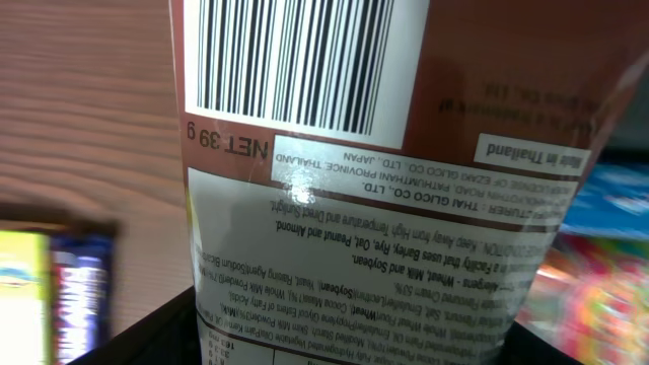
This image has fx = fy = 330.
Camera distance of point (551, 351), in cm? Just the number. 5.9
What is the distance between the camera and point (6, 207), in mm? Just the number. 244
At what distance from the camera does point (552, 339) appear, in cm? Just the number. 18.0
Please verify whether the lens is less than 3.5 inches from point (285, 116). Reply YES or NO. YES
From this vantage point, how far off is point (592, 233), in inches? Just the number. 6.8
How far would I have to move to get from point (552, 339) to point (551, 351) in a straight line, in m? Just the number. 0.158
